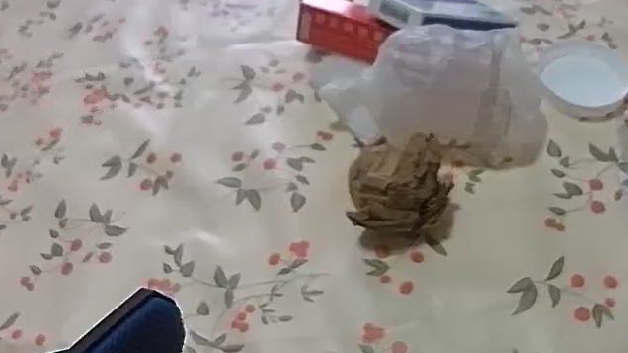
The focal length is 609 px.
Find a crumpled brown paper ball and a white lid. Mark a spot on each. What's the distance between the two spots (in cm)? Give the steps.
Crumpled brown paper ball: at (401, 192), depth ≈ 41.0 cm
White lid: at (585, 77), depth ≈ 54.5 cm
Difference across the image ≈ 19.5 cm
Depth difference = 54.5 - 41.0 = 13.5 cm
Distance = sqrt(difference across the image^2 + depth difference^2) = sqrt(19.5^2 + 13.5^2) = 23.7 cm
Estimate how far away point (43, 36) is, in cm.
64.6
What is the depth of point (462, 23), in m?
0.515
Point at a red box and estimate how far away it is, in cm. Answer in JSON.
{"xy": [342, 26], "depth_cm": 53.6}
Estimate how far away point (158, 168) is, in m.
0.497
